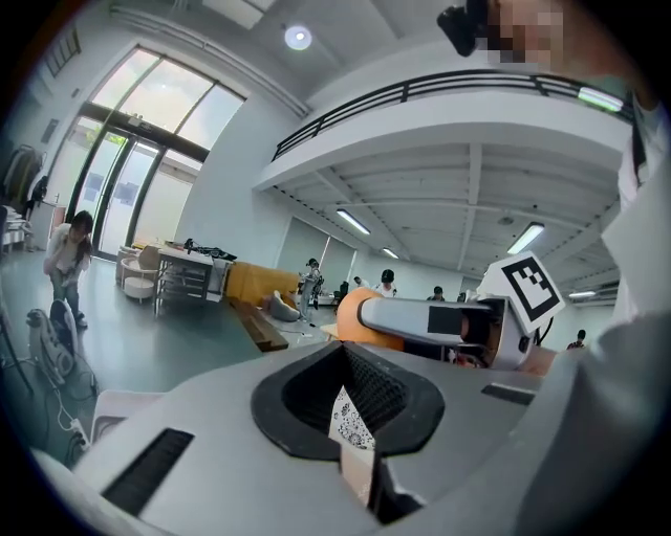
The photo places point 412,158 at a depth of one hundred forty-one centimetres.
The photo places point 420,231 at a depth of three hundred twenty-one centimetres.
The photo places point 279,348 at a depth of two hundred four centimetres.
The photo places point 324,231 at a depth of four hundred sixty-five centimetres.
